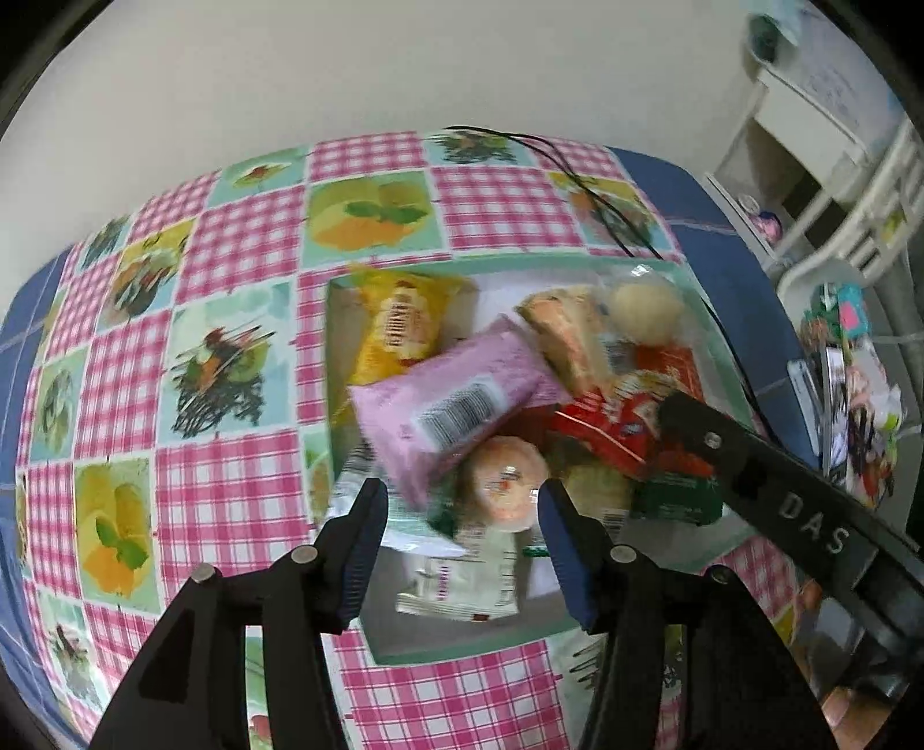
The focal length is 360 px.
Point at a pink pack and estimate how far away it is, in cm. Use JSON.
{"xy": [421, 420], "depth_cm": 14.4}
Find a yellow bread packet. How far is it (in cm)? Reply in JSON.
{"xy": [405, 306], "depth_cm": 18.4}
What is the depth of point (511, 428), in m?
0.19
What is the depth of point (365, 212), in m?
0.27
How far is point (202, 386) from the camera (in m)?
0.21
